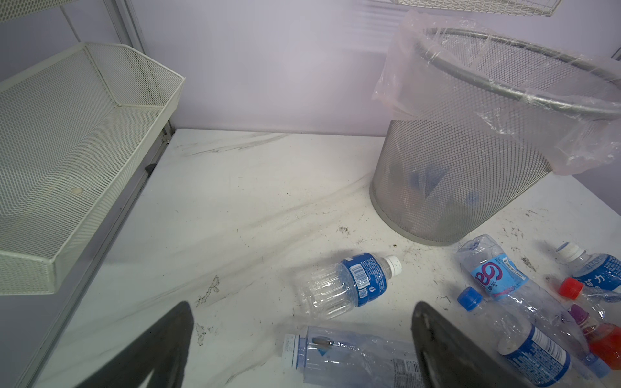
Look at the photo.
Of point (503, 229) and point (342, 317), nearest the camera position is point (342, 317).
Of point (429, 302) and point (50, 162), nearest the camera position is point (50, 162).
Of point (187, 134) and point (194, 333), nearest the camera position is point (194, 333).
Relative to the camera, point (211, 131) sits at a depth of 0.60 m.
